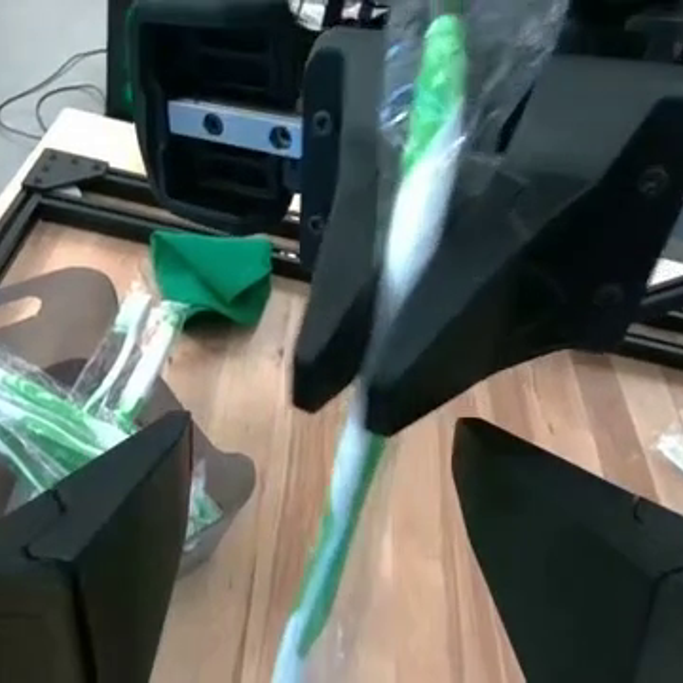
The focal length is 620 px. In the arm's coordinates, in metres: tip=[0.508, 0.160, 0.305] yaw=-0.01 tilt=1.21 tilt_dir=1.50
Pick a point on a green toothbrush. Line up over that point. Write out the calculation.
Green toothbrush: at (393, 247)
Spot straight below the gripper: (330, 453)
Offset right in the image ≈ 0.002 m
Offset up in the image ≈ 0.011 m
Image right, in the arm's axes = (cos(yaw), sin(yaw)) = (cos(-0.01), sin(-0.01)) = (1.000, -0.010)
Image up, in the arm's axes = (-sin(yaw), cos(yaw)) = (0.010, 1.000)
Move = offset right × image right + offset up × image up = 0.002 × (1.000, -0.010) + 0.011 × (0.010, 1.000) = (0.002, 0.011) m
New position = tip + move = (0.508, 0.160) + (0.002, 0.011) = (0.510, 0.171) m
Length of the move = √(0.002² + 0.011²) = 0.011 m
Lined up before moving (within 0.02 m)? 0.011 < 0.02, so yes
